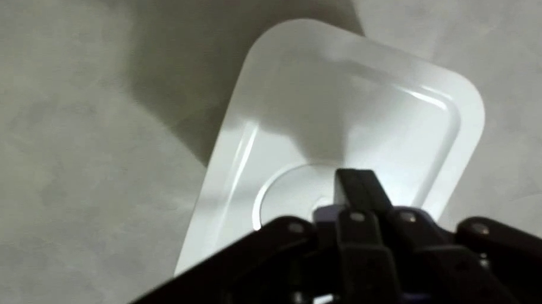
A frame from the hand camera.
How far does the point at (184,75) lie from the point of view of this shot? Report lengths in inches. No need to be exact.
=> 13 in.
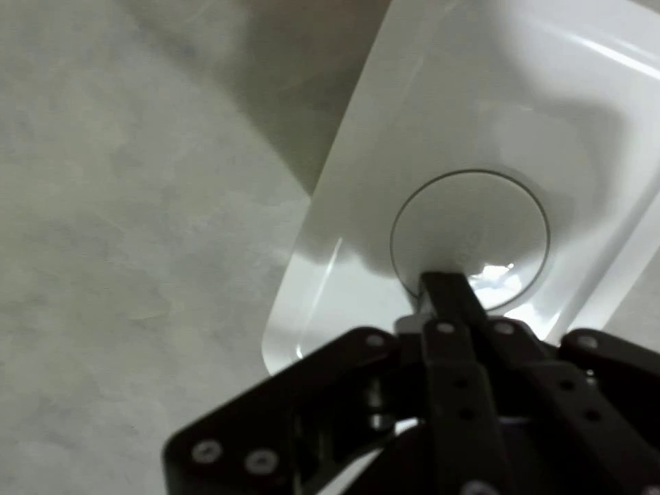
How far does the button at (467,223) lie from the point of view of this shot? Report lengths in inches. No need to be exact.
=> 7 in.
